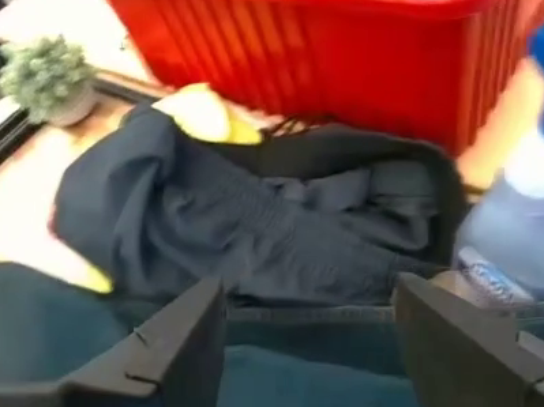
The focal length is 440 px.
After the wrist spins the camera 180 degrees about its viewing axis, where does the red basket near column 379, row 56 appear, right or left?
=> left
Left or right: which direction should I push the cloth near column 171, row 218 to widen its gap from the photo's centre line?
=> left
